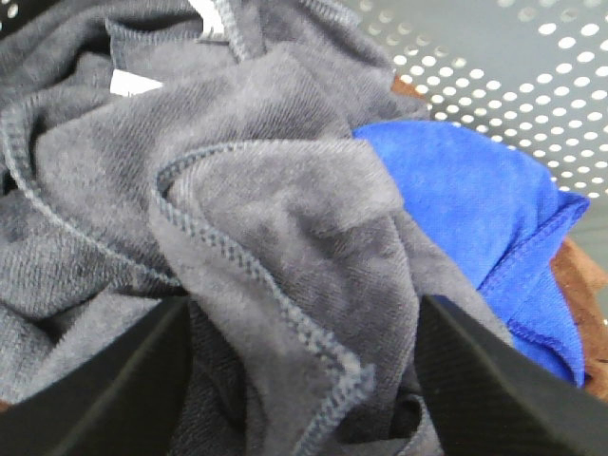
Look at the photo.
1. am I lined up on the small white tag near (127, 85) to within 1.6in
No.
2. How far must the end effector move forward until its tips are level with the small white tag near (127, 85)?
Around 80mm to go.
